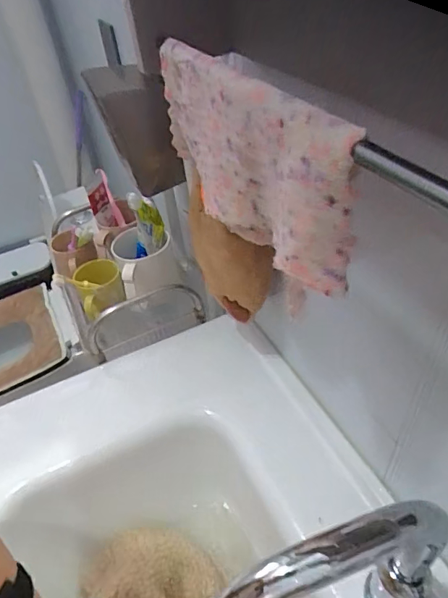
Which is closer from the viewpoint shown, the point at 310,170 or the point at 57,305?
the point at 310,170

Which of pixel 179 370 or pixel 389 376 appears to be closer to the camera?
pixel 389 376

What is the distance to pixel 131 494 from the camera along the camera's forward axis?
53.4cm

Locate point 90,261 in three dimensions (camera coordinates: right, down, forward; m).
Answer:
(-0.218, -0.061, 0.699)

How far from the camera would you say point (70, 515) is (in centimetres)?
52.1

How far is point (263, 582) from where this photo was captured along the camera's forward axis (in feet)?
0.725

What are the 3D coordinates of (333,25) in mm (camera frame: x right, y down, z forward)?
(92, -230, 363)

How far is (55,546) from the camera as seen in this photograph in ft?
1.688

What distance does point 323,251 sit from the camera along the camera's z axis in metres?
0.221

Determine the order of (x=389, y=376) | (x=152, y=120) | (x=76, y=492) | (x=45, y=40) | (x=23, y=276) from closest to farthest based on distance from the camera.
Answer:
1. (x=389, y=376)
2. (x=76, y=492)
3. (x=152, y=120)
4. (x=45, y=40)
5. (x=23, y=276)

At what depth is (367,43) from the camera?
0.405 meters

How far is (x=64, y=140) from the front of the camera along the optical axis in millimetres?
1318

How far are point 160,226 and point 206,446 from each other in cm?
33.3

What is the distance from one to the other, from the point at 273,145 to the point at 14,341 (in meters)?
1.160

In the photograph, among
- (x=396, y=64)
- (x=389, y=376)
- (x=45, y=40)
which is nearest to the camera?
(x=389, y=376)

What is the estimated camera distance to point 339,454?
0.511 m

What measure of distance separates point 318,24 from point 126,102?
325 mm

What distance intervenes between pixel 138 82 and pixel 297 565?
524mm

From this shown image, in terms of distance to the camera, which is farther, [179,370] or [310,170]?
[179,370]

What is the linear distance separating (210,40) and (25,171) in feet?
4.306

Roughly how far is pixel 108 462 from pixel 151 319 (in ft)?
0.810

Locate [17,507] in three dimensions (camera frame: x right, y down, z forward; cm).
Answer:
(-24.7, 24.9, 51.3)

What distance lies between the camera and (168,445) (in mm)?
537
